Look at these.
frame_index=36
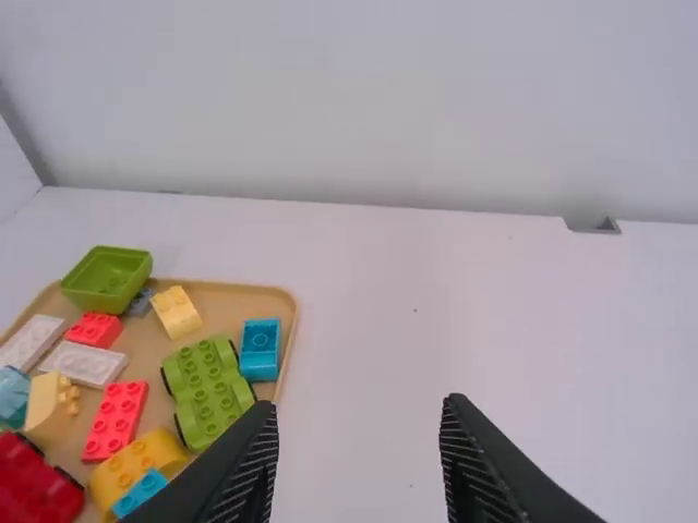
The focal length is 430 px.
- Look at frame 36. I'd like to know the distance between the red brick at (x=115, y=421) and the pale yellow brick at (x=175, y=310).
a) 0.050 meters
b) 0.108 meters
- b
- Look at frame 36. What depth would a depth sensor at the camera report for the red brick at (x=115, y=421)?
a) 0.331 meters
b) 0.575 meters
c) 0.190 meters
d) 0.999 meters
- a
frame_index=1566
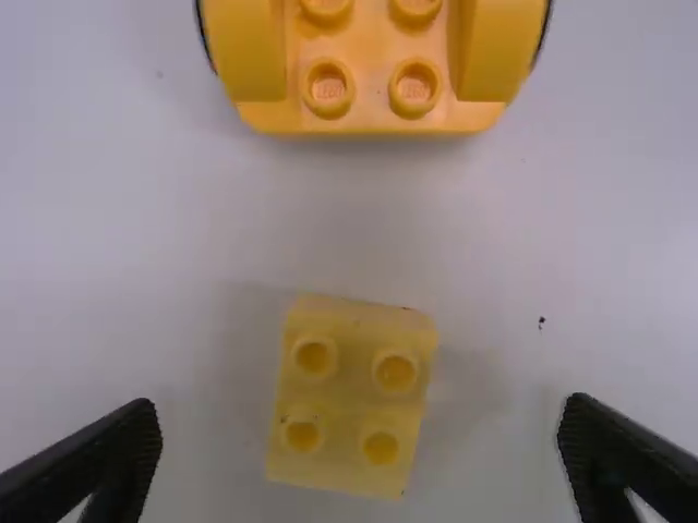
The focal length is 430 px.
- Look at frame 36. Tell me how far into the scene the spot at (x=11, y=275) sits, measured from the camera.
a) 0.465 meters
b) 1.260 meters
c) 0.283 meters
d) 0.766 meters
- a
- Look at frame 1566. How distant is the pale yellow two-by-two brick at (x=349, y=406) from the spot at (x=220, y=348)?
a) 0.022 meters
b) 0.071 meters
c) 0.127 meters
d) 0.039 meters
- d
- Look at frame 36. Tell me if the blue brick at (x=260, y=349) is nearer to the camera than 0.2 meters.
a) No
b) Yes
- a
